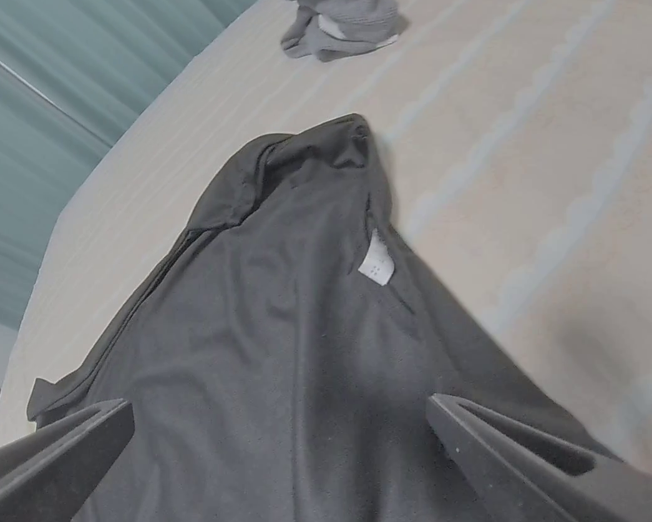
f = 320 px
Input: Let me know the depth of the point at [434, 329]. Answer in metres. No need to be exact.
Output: About 0.16 m from the camera.
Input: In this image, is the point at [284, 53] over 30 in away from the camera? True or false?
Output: false
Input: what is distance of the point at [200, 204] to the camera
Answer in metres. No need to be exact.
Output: Somewhere near 0.30 m.
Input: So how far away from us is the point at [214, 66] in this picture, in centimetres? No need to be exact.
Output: Close to 71 cm.
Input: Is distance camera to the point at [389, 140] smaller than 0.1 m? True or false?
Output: false
